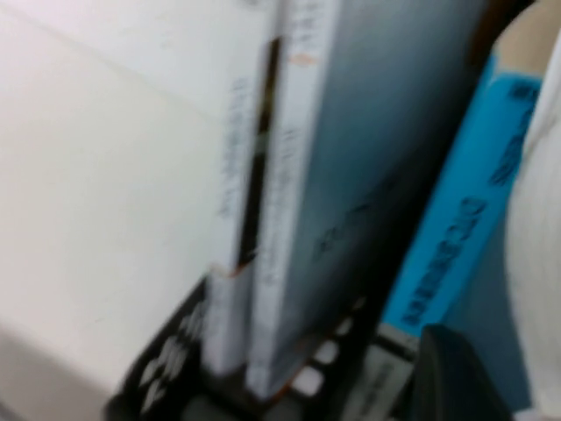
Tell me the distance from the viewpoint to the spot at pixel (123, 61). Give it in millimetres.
478 mm
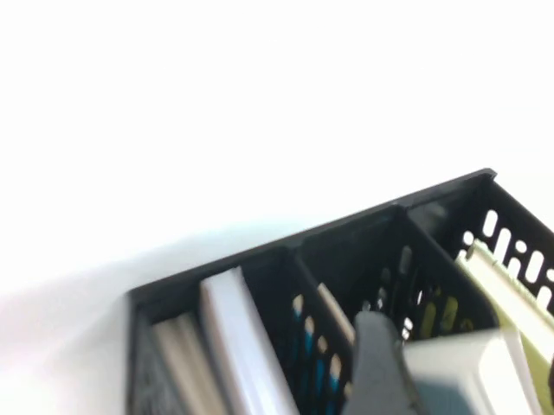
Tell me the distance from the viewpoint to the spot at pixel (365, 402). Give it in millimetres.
75 mm
